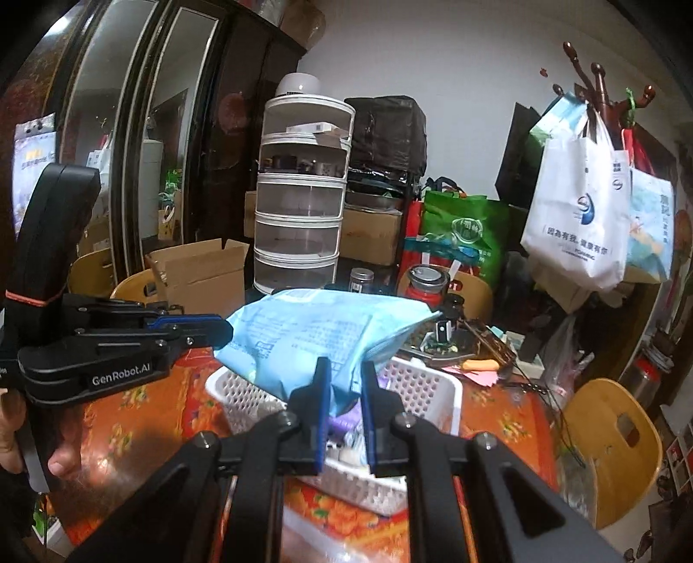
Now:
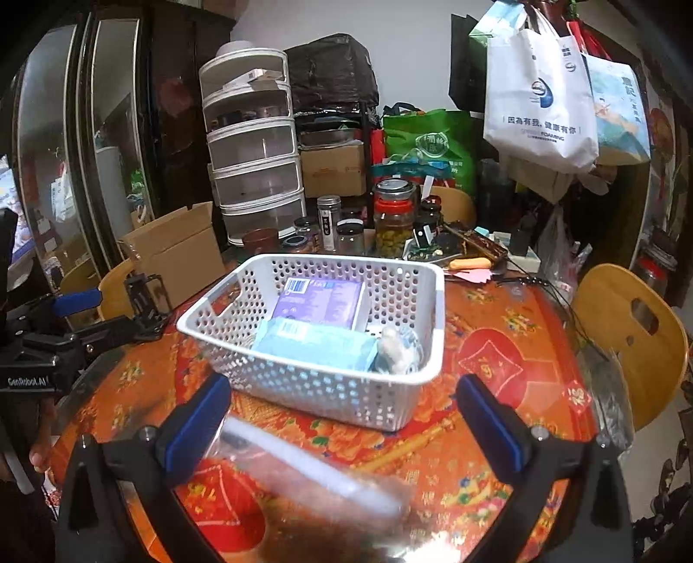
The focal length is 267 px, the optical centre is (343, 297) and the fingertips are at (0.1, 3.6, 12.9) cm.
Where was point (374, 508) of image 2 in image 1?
out of view
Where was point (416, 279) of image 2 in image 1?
[435, 385]
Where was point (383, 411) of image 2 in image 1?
[378, 500]
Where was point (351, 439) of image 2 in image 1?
[349, 515]
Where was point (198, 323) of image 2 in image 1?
[224, 384]
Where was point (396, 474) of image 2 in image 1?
[383, 550]
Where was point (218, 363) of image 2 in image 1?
[233, 421]
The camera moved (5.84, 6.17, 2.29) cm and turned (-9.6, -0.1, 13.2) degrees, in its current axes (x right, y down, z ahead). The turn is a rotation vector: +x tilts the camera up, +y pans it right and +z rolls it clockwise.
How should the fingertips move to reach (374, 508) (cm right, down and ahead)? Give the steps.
Same point in image 1: out of view, so can't triangulate
Depth: about 18.0 cm
Right of the camera: about 2.8 cm
Down from the camera: about 18.7 cm
Offset = (right, down, depth) - fingertips = (2.8, 18.7, 18.0) - (0.1, 3.6, 12.9) = (2.7, 15.1, 5.1) cm
Between the fingers? no
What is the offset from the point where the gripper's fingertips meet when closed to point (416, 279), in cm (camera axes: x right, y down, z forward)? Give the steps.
Same point in image 1: (435, 385)
Lens distortion: too large to triangulate
Depth: about 36.9 cm
Right of the camera: about 10.3 cm
Down from the camera: about -2.6 cm
Offset = (right, down, depth) - fingertips = (10.3, -2.6, 36.9) - (0.1, 3.6, 12.9) = (10.2, -6.2, 24.0) cm
Between the fingers? no
